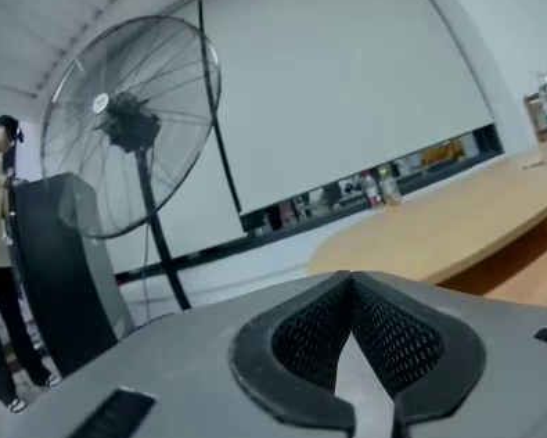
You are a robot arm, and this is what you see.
[INFO] the spot at pixel (342, 50) z distance from camera: 955 mm
[INFO] the spot at pixel (238, 172) range from camera: 1294 mm
[INFO] dist the spot at pixel (342, 50) to the spot at pixel (161, 241): 1337 mm
[INFO] camera depth of the spot at pixel (461, 252): 203 mm
[INFO] true distance the spot at pixel (276, 36) to the spot at pixel (233, 74): 381 mm
